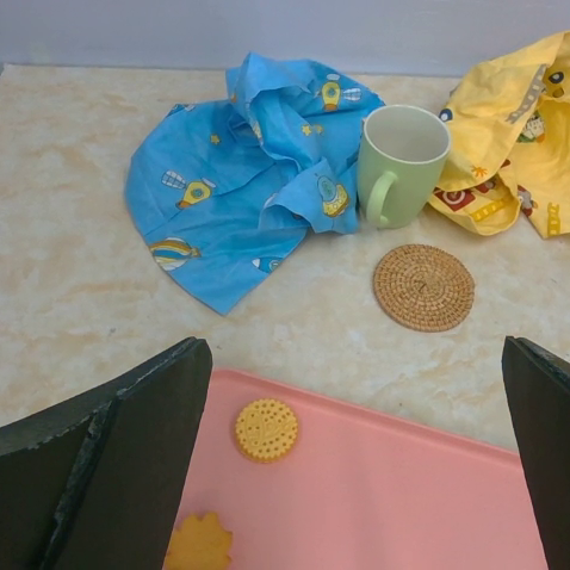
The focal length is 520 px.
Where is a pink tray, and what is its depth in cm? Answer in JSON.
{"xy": [389, 495], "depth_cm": 38.1}
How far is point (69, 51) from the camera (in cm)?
62.8
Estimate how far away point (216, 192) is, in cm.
50.7
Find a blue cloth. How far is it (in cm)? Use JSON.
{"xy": [242, 175], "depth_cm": 52.6}
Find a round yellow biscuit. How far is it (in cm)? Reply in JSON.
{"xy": [266, 427], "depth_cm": 38.9}
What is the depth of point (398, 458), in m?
0.397
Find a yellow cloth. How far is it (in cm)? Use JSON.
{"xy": [522, 113], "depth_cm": 54.0}
